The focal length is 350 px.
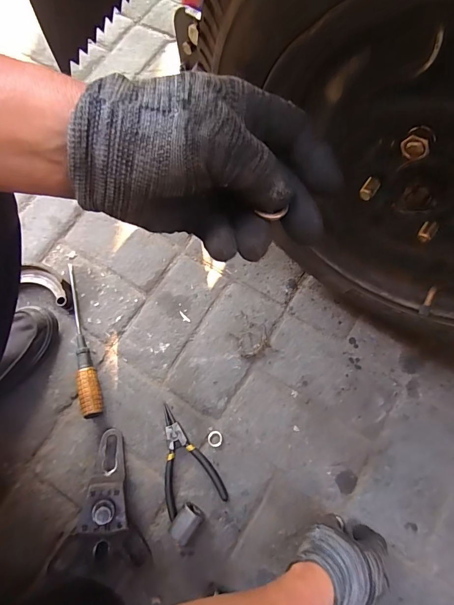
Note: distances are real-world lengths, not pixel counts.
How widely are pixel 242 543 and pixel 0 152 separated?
1.621 feet

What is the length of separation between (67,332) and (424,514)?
564mm

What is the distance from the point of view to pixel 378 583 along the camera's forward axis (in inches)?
14.07

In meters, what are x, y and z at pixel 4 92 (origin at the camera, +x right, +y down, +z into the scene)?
(-0.101, -0.095, 0.159)

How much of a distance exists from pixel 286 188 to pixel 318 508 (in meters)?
0.438

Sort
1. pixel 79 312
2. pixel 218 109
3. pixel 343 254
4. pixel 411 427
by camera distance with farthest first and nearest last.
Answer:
pixel 79 312 > pixel 411 427 > pixel 343 254 > pixel 218 109

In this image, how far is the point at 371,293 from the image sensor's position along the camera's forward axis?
45.4 centimetres

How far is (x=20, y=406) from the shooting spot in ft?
1.695

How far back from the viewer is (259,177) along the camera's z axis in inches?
6.80

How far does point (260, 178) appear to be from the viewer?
174 millimetres

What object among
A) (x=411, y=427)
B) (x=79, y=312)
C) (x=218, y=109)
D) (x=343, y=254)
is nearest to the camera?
(x=218, y=109)

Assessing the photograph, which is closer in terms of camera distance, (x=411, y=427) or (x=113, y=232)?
(x=411, y=427)

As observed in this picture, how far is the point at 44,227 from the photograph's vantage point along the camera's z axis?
2.015 ft

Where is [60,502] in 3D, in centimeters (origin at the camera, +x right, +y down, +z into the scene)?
(-22.9, 27.4, 48.2)

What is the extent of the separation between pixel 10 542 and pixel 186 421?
0.275m

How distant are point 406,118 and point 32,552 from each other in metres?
0.636

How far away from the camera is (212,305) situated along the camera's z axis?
559mm

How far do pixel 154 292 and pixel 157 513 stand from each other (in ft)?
1.041

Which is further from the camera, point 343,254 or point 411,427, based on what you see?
point 411,427

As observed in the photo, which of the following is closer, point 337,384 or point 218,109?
point 218,109

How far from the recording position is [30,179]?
18.4 cm

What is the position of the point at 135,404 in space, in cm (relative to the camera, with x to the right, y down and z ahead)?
(-13.5, 15.0, 51.7)

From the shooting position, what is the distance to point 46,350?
1.754ft
